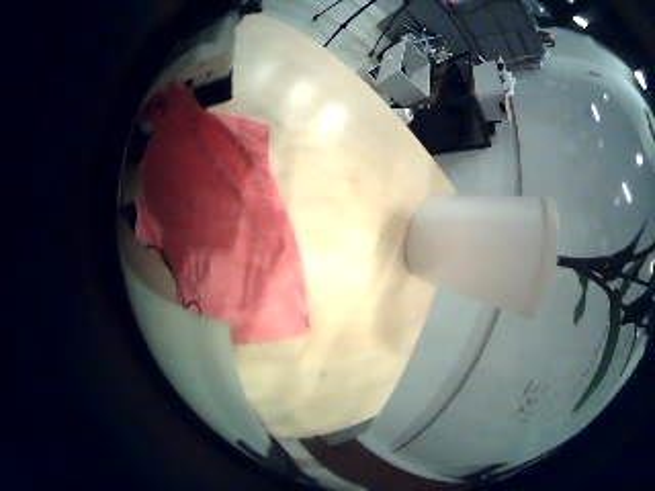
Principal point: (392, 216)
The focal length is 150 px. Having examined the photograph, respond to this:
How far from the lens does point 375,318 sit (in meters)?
0.219

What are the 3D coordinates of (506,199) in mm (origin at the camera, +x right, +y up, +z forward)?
(160, 24, 185)

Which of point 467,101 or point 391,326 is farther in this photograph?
point 467,101

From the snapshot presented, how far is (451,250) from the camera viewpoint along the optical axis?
195 millimetres

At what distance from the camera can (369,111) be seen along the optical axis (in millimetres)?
178

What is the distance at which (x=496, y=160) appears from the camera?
0.818m

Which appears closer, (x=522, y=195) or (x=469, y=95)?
(x=469, y=95)

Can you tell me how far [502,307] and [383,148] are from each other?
277mm

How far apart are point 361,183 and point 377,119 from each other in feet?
0.310

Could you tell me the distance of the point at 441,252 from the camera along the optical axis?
0.674 feet

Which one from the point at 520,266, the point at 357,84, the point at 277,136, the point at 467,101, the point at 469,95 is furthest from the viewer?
the point at 467,101

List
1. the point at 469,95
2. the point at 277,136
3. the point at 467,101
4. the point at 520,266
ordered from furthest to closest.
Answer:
the point at 467,101
the point at 469,95
the point at 520,266
the point at 277,136

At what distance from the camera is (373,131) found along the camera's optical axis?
0.614 ft

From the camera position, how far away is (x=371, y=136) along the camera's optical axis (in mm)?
186

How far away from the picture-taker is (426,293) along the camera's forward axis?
0.325m

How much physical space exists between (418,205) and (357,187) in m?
0.126

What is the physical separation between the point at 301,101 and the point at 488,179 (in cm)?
97.7

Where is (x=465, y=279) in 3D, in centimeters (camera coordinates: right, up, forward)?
(9.6, -8.3, 18.2)

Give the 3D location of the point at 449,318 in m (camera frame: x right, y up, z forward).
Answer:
(0.287, -0.519, 0.665)

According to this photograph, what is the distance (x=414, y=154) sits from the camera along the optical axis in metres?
0.250

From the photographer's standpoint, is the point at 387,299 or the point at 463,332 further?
the point at 463,332

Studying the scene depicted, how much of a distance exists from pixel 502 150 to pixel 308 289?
3.775ft

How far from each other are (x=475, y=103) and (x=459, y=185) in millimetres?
501
